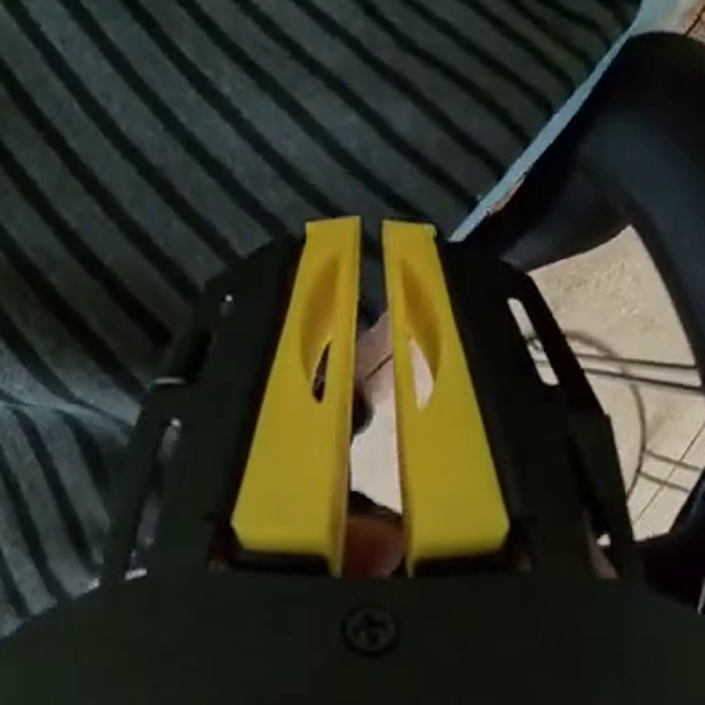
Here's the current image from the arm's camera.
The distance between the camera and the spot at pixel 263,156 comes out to 259 mm.
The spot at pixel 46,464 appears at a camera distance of 260 mm.
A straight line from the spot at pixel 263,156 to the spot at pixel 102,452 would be 184 mm long.
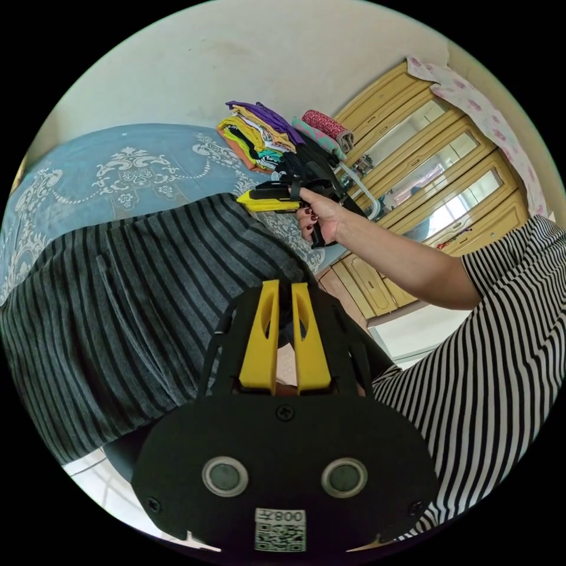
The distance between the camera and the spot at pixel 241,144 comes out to 606 mm.
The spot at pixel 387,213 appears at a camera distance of 1286 mm.
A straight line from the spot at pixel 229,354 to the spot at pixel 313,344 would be 41 mm long.
